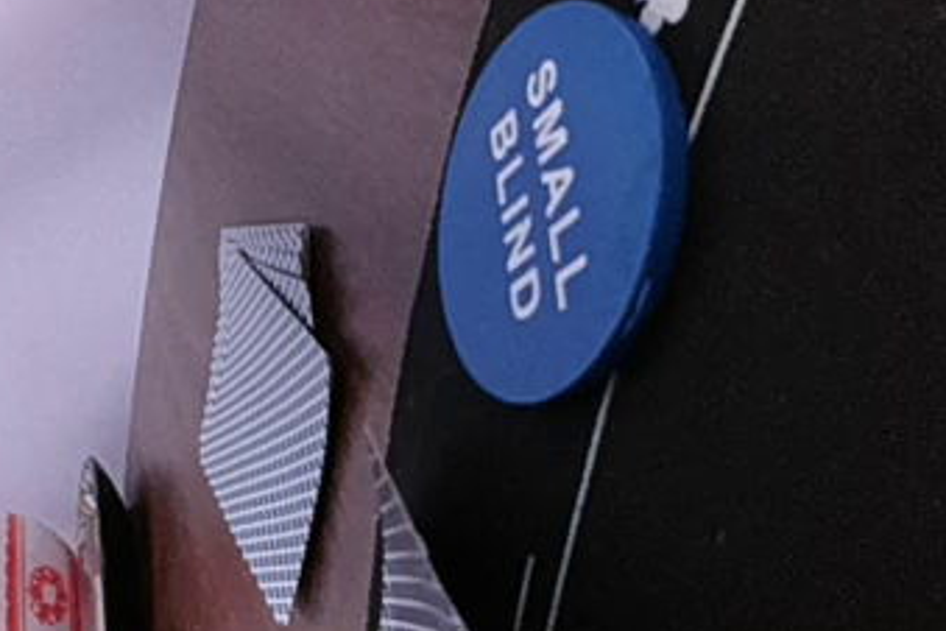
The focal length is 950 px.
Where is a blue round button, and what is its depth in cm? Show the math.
Pixel: (565, 180)
Endpoints: (535, 403), (592, 3)
Size in pixels = √((592 - 535)² + (403 - 3)²) = 404 px
True size ≈ 4.6 cm
Depth = focal length · true size / size in pixels = 950 · 4.6 / 404 = 10.8 cm
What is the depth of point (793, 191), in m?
0.077
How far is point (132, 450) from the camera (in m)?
0.434
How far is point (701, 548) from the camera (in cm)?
8.7
